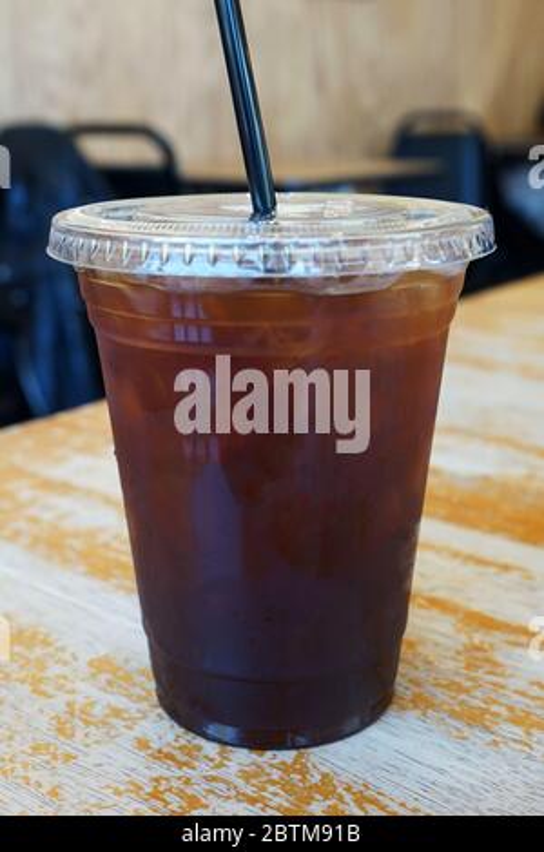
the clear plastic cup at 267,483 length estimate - 123 millimetres.
